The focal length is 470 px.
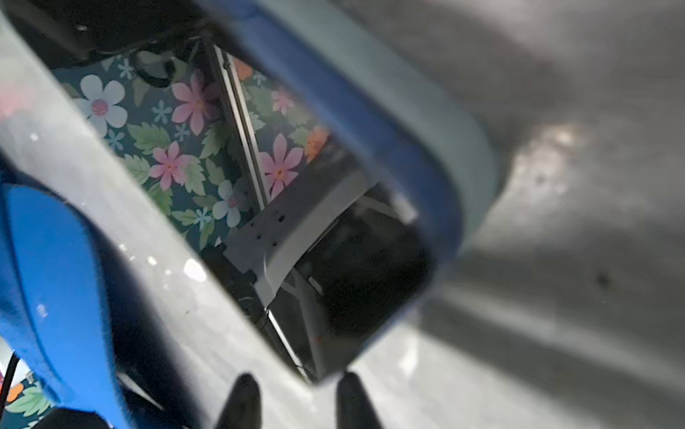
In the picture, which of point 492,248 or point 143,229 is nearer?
point 492,248

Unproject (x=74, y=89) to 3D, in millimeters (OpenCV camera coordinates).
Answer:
(-64, -27, 103)

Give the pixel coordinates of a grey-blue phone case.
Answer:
(383, 68)

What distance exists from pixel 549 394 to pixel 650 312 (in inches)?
1.10

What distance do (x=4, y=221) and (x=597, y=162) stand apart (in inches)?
12.02

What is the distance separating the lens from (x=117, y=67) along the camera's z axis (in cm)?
10.0

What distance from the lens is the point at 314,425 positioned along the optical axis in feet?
0.573

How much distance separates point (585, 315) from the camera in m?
0.080

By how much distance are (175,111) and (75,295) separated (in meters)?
0.169

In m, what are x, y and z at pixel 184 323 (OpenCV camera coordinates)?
(-0.069, 0.043, 0.211)

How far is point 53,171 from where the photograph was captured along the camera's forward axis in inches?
8.95

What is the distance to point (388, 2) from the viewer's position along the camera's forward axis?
6.8cm

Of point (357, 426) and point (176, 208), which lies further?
point (176, 208)

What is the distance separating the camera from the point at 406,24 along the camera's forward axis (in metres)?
0.069

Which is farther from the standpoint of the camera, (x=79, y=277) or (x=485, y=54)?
(x=79, y=277)

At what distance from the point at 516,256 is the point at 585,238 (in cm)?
1.2

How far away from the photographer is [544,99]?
64 millimetres

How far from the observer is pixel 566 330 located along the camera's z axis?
8.4 cm
